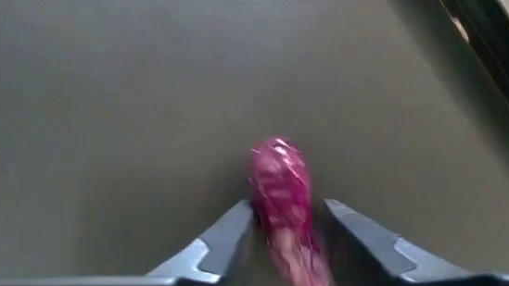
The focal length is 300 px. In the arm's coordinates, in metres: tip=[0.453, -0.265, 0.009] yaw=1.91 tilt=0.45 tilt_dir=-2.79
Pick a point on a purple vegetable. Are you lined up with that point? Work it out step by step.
Purple vegetable: pixel (288, 222)
Where the gripper would land: (296, 217)
Gap right in the image ≈ -0.003 m
Gap up in the image ≈ -0.001 m
Image right, in the arm's axes = (cos(yaw), sin(yaw)) = (cos(1.91), sin(1.91)) = (-0.333, 0.943)
Image up, in the arm's axes = (-sin(yaw), cos(yaw)) = (-0.943, -0.333)
Move = gap right × image right + gap up × image up = -0.003 × (-0.333, 0.943) + (-0.001) × (-0.943, -0.333) = (0.002, -0.002) m
Target = tip + move = (0.453, -0.265) + (0.002, -0.002) = (0.455, -0.267) m
Distance to move = √(0.002² + (-0.002)²) = 0.003 m
Lined up (within 0.02 m)? 0.003 < 0.02, so yes
